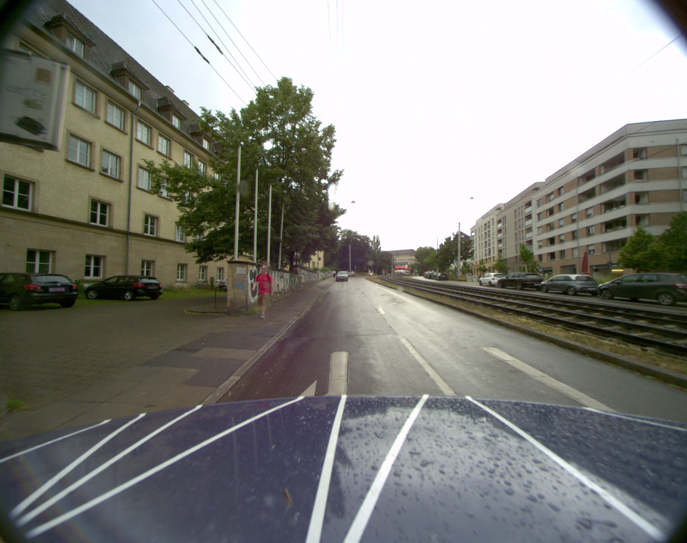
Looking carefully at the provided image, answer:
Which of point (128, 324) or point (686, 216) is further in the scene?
point (686, 216)

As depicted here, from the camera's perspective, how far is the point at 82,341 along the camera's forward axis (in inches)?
228

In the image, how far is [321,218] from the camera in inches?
868

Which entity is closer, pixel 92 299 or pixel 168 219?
pixel 92 299

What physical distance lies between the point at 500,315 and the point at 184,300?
18.3 meters

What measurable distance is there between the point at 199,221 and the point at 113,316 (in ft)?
21.1

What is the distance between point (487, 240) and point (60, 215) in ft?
297

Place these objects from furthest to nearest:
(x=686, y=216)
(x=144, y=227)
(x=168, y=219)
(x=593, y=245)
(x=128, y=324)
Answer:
1. (x=593, y=245)
2. (x=686, y=216)
3. (x=168, y=219)
4. (x=144, y=227)
5. (x=128, y=324)

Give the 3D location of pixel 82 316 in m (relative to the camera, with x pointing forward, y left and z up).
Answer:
(9.17, 9.96, -1.63)

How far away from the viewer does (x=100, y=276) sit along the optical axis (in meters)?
17.4

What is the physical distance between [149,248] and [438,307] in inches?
917

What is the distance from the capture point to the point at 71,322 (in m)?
8.00

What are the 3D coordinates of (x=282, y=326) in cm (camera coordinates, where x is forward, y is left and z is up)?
(735, 189, -160)

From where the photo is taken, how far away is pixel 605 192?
116 ft

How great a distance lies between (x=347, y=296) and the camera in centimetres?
1643

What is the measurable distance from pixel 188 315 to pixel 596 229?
52.1m

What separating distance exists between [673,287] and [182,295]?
30520 millimetres

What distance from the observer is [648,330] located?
6847 millimetres

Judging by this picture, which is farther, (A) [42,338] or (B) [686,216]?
(B) [686,216]

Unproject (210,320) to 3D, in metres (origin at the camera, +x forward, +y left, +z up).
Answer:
(8.31, 4.64, -1.59)

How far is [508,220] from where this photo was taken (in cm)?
6396

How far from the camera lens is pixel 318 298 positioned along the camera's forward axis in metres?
14.3

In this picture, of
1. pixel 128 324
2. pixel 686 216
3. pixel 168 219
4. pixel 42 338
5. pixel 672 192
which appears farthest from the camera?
pixel 672 192
